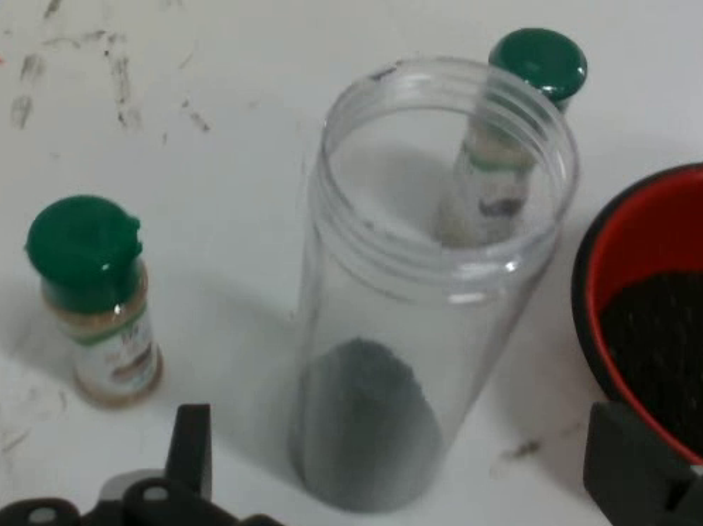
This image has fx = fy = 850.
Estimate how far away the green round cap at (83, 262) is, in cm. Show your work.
Physical span ≈ 4.0 cm
Endpoints: (83, 196), (83, 313)
Apparent span = 313 - 196 = 117 px
Distance from the camera = focal length · physical span / apparent span = 850 · 4.0 / 117 = 29.1 cm
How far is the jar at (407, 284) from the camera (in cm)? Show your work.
Physical span ≈ 5.6 cm
Endpoints: (305, 250), (515, 320)
Apparent span = √((515 - 305)² + (320 - 250)²) = 221 px
Distance from the camera = focal length · physical span / apparent span = 850 · 5.6 / 221 = 21.5 cm
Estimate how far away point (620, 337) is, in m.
0.345
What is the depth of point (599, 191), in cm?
42.4
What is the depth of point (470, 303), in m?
0.199
